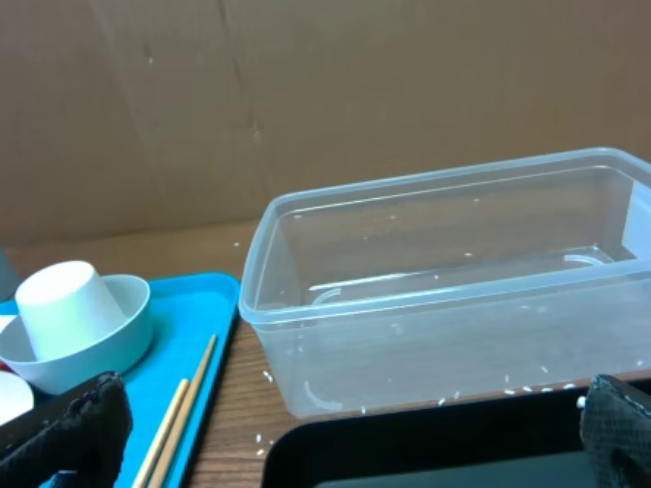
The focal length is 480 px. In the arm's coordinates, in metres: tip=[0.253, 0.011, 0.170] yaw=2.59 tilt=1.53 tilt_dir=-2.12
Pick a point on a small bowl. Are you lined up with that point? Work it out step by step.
Small bowl: pixel (56, 374)
Going straight down, the gripper lands: below the picture
Offset right in the picture ≈ -0.246 m
Offset up in the picture ≈ 0.194 m
Picture right, in the arm's axes = (cos(yaw), sin(yaw)) = (cos(2.59), sin(2.59)) = (-0.852, 0.524)
Picture up, in the arm's axes = (-sin(yaw), cos(yaw)) = (-0.524, -0.852)
Move = offset right × picture right + offset up × picture up = -0.246 × (-0.852, 0.524) + 0.194 × (-0.524, -0.852) = (0.108, -0.294) m
Target = tip + move = (0.253, 0.011) + (0.108, -0.294) = (0.361, -0.283) m
Distance to move = √(0.108² + (-0.294)²) = 0.313 m
Lined up (within 0.02 m)? 0.313 ≥ 0.02, so no
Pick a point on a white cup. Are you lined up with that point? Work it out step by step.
White cup: pixel (69, 309)
Going straight down, the gripper lands: below the picture
Offset right in the picture ≈ -0.236 m
Offset up in the picture ≈ 0.223 m
Picture right, in the arm's axes = (cos(yaw), sin(yaw)) = (cos(2.59), sin(2.59)) = (-0.852, 0.524)
Picture up, in the arm's axes = (-sin(yaw), cos(yaw)) = (-0.524, -0.852)
Move = offset right × picture right + offset up × picture up = -0.236 × (-0.852, 0.524) + 0.223 × (-0.524, -0.852) = (0.084, -0.314) m
Target = tip + move = (0.253, 0.011) + (0.084, -0.314) = (0.337, -0.303) m
Distance to move = √(0.084² + (-0.314)²) = 0.325 m
Lined up (within 0.02 m)? 0.325 ≥ 0.02, so no
